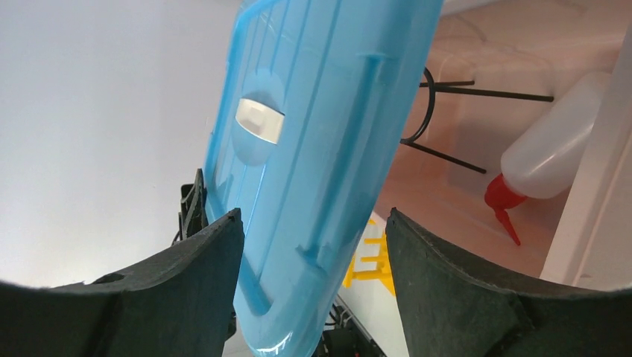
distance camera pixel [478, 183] 39.8 centimeters
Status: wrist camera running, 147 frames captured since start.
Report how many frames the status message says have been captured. The status message says 147 frames have been captured.
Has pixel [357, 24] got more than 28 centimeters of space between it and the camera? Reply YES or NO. NO
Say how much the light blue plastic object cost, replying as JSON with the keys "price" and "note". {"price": null, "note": "The photo doesn't show what it cost."}
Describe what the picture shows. Two dark gripper fingers are around a shiny light blue plastic object, with a whitish bottle with a red tip lying in a pale compartment to the right.
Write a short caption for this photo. Gripper beside a light blue plastic object
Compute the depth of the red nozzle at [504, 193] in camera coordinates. 31.5 centimeters
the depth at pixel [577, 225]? 16.2 centimeters
